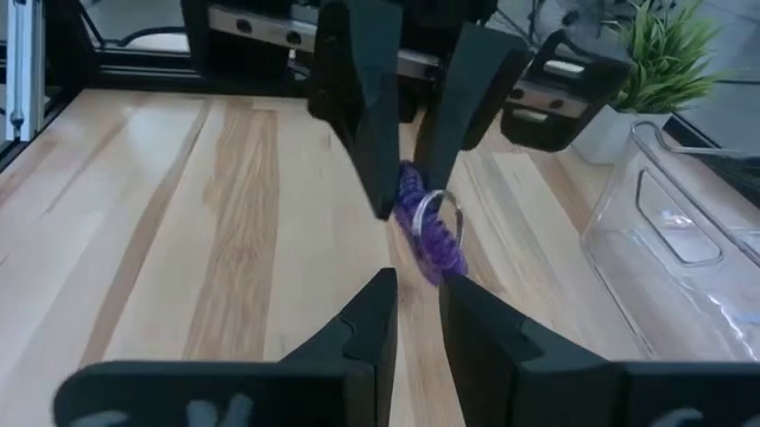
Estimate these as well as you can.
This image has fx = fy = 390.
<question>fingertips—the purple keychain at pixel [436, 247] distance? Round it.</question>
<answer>roughly 0.01 metres</answer>
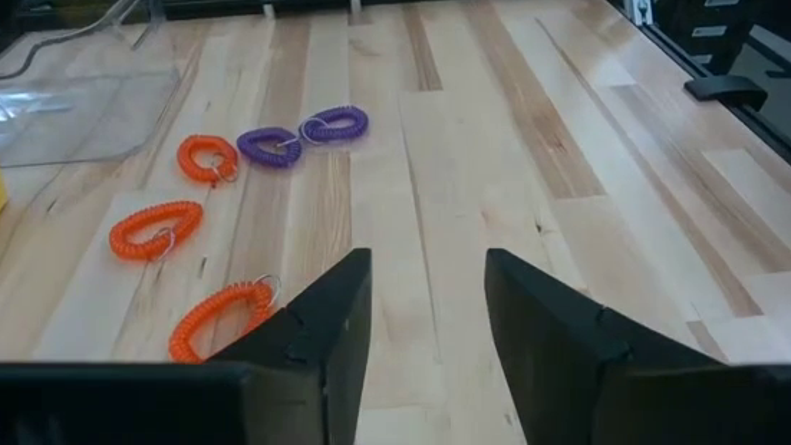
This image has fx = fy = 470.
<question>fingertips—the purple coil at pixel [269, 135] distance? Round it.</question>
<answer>roughly 0.31 metres</answer>
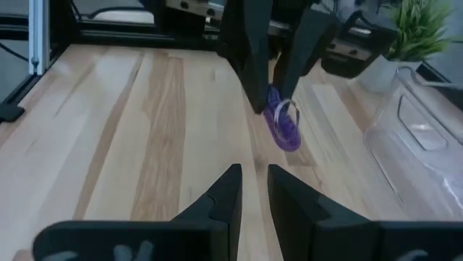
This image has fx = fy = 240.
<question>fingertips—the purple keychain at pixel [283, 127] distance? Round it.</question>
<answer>roughly 0.04 metres</answer>
